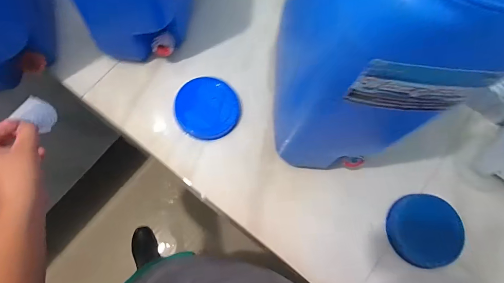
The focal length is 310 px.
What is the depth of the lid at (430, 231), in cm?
52.4
